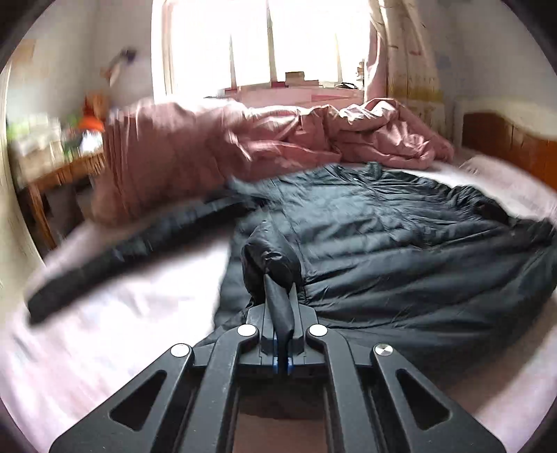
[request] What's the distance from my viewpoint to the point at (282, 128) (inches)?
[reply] Close to 25.5 in.
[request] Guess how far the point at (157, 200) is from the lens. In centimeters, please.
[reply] I'd say 46.3 cm.
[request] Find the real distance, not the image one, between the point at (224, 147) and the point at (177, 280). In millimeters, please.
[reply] It's about 379 mm.
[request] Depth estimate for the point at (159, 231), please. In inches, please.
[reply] It's 11.7 in away.
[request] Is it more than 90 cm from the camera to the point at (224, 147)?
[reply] No.
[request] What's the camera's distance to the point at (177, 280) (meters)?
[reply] That's 0.247 m.
